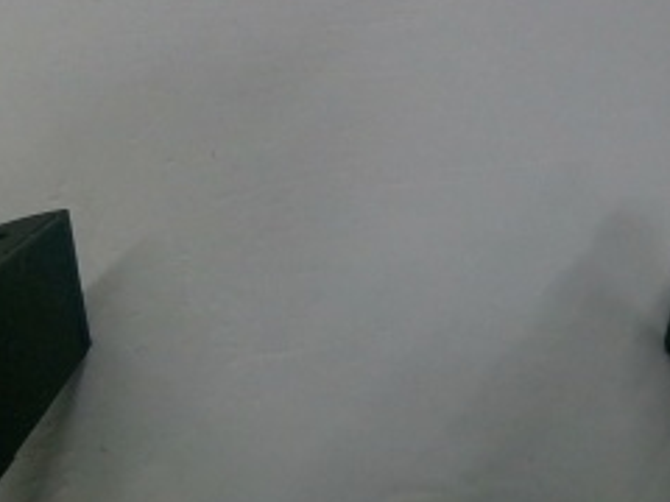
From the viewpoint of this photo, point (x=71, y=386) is 9.3 centimeters away.
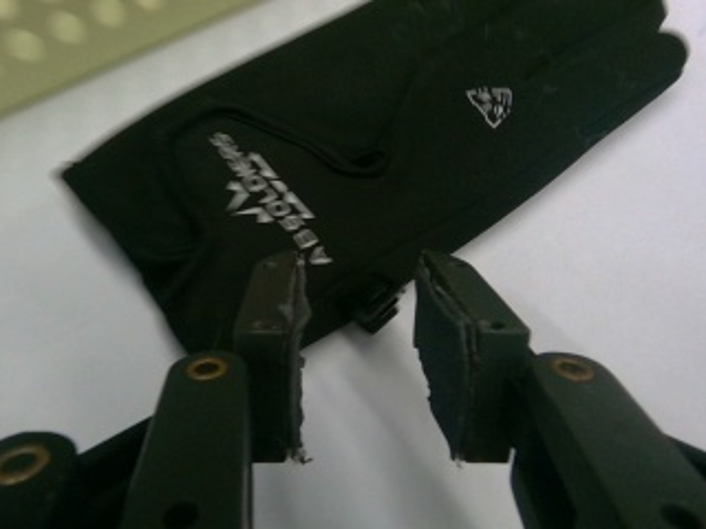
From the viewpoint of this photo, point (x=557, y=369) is 7.0 centimeters away.
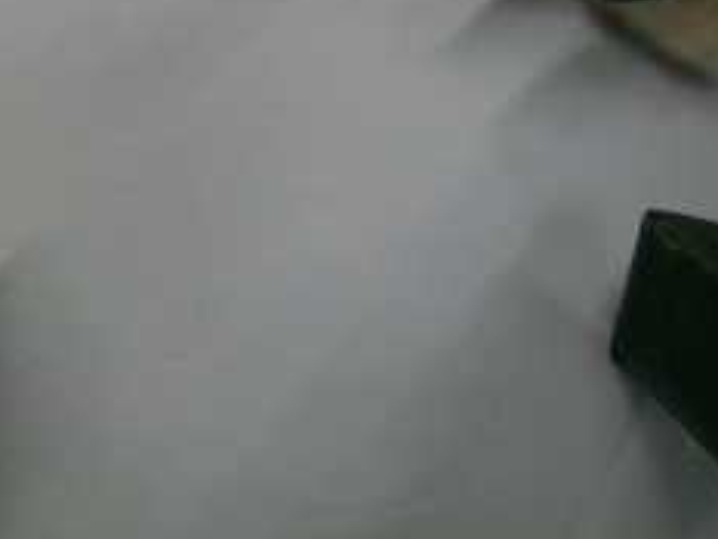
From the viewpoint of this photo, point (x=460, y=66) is 12.4 centimeters away.
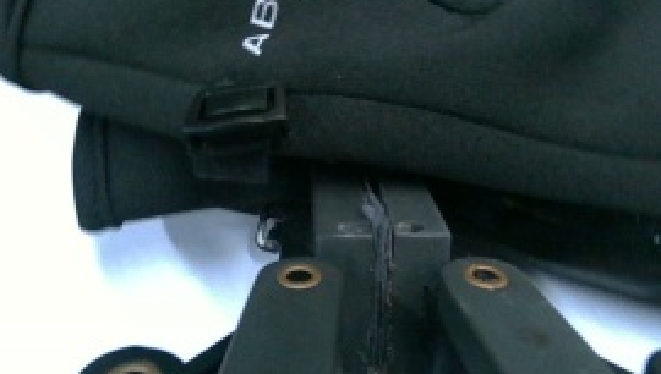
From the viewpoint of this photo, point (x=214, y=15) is 10.7 centimeters away.
